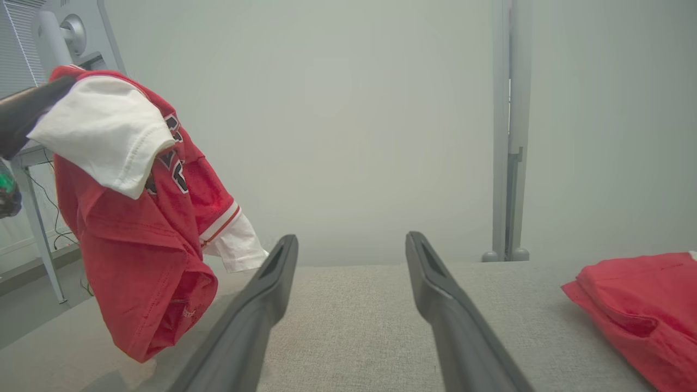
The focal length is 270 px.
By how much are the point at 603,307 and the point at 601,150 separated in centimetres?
50.1

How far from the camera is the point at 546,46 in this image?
1.702 feet

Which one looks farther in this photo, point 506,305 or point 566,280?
point 566,280

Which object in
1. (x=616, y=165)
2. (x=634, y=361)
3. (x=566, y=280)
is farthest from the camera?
(x=616, y=165)

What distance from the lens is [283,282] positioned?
85 millimetres

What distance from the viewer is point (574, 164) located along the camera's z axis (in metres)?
0.58

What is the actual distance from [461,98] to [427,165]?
6.34 inches

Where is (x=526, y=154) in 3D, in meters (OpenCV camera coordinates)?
(0.404, -0.144, 0.599)

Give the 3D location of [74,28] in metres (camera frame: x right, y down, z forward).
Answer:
(-0.957, -0.672, 0.881)

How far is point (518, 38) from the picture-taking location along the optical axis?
527mm

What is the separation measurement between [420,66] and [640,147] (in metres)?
0.49

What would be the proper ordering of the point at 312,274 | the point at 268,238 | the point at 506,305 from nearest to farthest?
the point at 506,305 < the point at 312,274 < the point at 268,238

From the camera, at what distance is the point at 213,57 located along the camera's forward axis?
67.0 centimetres

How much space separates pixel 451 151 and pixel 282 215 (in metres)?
0.48

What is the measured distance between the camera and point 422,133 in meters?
0.63

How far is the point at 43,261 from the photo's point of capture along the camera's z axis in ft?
4.19

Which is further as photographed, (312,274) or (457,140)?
(457,140)

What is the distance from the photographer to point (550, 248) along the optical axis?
2.161ft

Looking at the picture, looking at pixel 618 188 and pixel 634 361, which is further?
pixel 618 188

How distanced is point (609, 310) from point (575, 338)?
45mm

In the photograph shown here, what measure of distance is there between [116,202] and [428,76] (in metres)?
0.60

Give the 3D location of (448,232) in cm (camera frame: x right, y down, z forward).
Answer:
(26.2, 3.7, 69.8)

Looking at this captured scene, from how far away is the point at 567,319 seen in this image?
0.28m
